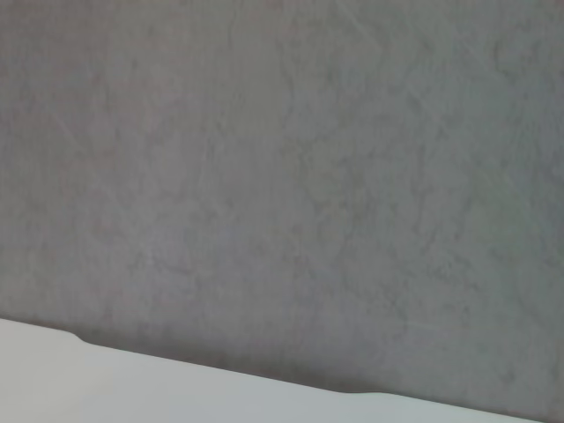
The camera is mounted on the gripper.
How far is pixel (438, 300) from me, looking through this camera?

Maybe 57.5 cm.

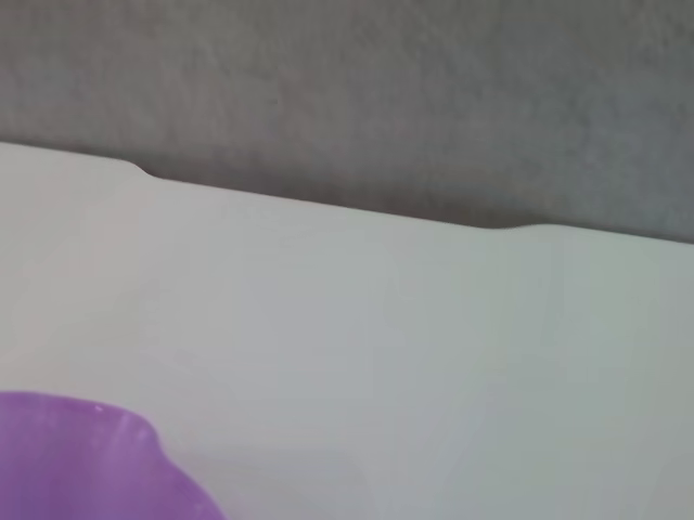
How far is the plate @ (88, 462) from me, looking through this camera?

Maybe 28.9 cm.

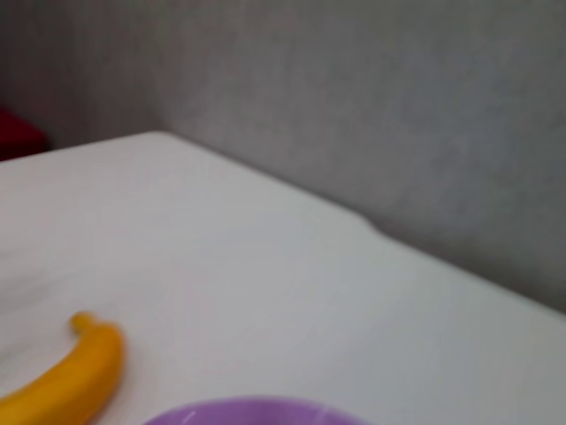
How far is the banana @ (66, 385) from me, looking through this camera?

Maybe 34.2 cm.

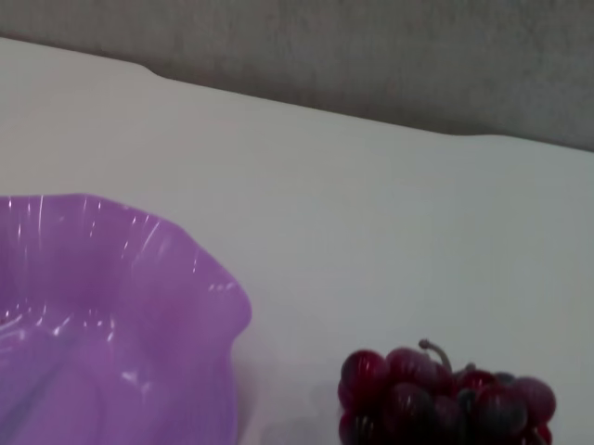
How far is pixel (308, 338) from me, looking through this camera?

Maybe 30.5 cm.

